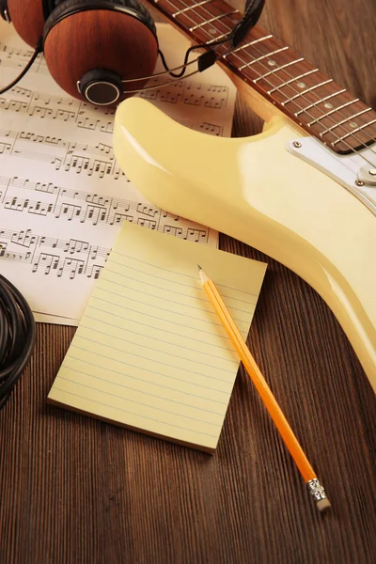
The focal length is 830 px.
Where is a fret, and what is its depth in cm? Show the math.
Pixel: (292, 80)
Endpoints: (268, 92), (318, 69)
Apparent span = √((318 - 268)² + (92 - 69)²) = 55 px
Physical span ≈ 4.6 cm
Depth = focal length · physical span / apparent span = 830 · 4.6 / 55 = 69.4 cm
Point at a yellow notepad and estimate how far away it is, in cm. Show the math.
Pixel: (159, 339)
Endpoints: (125, 426), (196, 243)
Apparent span = √((196 - 125)² + (426 - 243)²) = 196 px
Physical span ≈ 13.9 cm
Depth = focal length · physical span / apparent span = 830 · 13.9 / 196 = 58.9 cm
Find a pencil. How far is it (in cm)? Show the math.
Pixel: (267, 395)
Endpoints: (197, 265), (325, 508)
Apparent span = √((325 - 197)² + (508 - 265)²) = 275 px
Physical span ≈ 18.5 cm
Depth = focal length · physical span / apparent span = 830 · 18.5 / 275 = 55.8 cm
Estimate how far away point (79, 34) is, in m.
0.627
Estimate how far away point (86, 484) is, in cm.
53.8
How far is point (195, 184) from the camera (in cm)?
62.5
